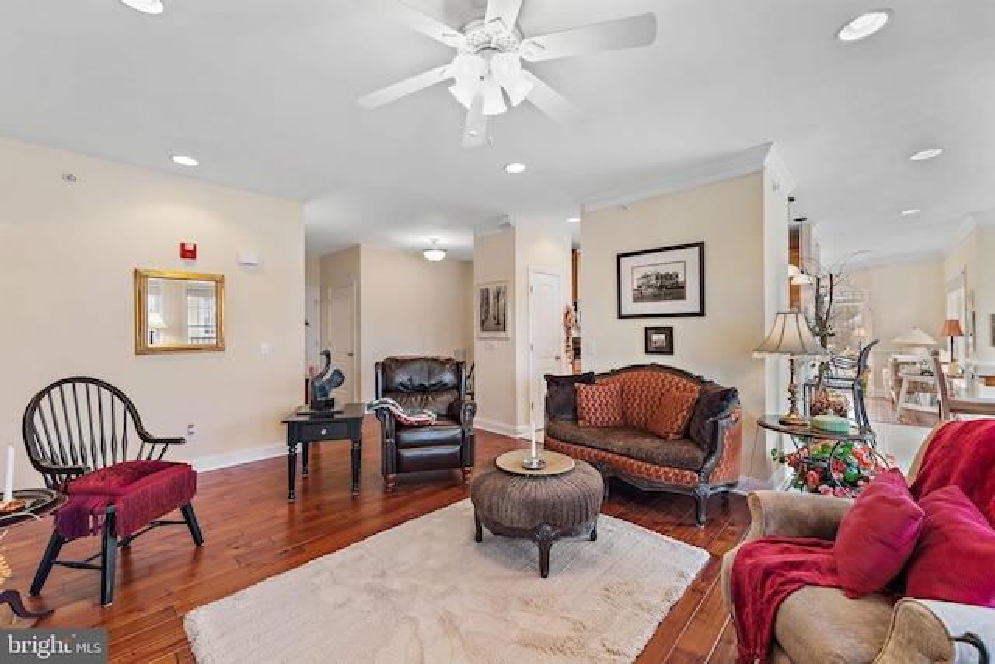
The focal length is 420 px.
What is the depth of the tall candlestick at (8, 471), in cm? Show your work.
Edge pixels: (10, 445), (7, 503)
Actual size ≈ 23.6 cm
Size in the image = √((10 - 7)² + (503 - 445)²) = 58 px
Depth = focal length · actual size / size in the image = 420 · 23.6 / 58 = 170.9 cm
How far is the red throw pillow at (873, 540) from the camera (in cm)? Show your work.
Edge pixels: (906, 480), (840, 587)
Actual size ≈ 37.0 cm
Size in the image = √((906 - 840)² + (587 - 480)²) = 126 px
Depth = focal length · actual size / size in the image = 420 · 37.0 / 126 = 123.3 cm
